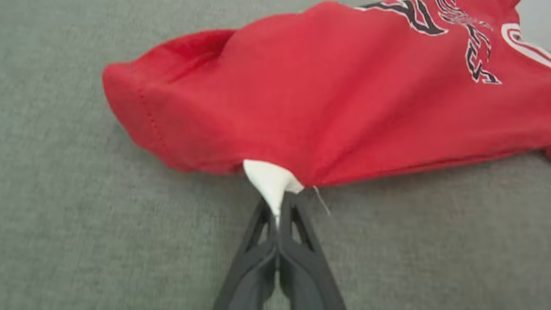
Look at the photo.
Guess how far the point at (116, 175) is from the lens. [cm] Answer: roughly 14 centimetres
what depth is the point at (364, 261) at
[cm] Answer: roughly 14 centimetres
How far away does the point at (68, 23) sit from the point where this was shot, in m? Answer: roughly 0.20 metres
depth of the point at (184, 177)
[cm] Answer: roughly 14 centimetres
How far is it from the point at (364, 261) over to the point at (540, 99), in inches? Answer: roughly 8 inches
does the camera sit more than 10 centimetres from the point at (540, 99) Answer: yes
